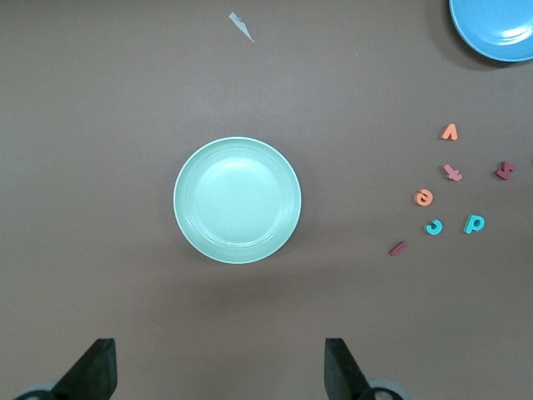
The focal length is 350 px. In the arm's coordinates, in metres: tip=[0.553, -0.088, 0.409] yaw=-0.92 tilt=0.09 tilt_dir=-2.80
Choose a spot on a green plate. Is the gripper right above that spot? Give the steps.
Green plate: at (238, 200)
Where the gripper would land: (244, 207)
Offset right in the picture ~ -0.009 m
Offset up in the picture ~ 0.011 m
Picture right, in the arm's axes = (cos(yaw), sin(yaw)) = (cos(-0.92), sin(-0.92)) = (0.606, -0.796)
Picture up, in the arm's axes = (-sin(yaw), cos(yaw)) = (0.796, 0.606)
Move = offset right * picture right + offset up * picture up = -0.009 * (0.606, -0.796) + 0.011 * (0.796, 0.606) = (0.003, 0.014) m
Goal = tip + move = (0.553, -0.088) + (0.003, 0.014) = (0.556, -0.074) m
Distance to move = sqrt(0.003**2 + 0.014**2) = 0.014 m
Lined up (within 0.02 m)? 0.014 < 0.02, so yes
